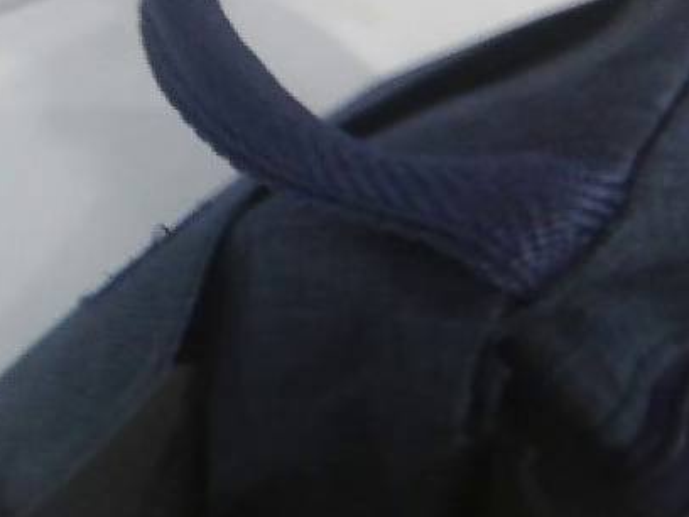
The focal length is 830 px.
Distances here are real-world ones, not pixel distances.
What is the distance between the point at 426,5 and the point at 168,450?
1.212 feet

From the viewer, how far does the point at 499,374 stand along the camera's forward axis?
0.310 ft

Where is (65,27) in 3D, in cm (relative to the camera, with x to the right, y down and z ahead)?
(-12.6, -10.4, 36.5)

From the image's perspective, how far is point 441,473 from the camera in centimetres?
9.8

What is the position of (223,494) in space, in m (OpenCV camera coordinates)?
(-0.016, 0.031, 0.111)

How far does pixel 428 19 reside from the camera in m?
0.42

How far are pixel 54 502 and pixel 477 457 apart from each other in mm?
47

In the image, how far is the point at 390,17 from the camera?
415 mm

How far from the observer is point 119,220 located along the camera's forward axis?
32.7 centimetres

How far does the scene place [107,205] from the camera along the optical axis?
1.080ft

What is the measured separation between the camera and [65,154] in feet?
1.10

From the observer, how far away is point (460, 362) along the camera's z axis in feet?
0.31

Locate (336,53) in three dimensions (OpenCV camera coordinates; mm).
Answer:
(-4, -99, 396)

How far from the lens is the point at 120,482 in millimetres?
86
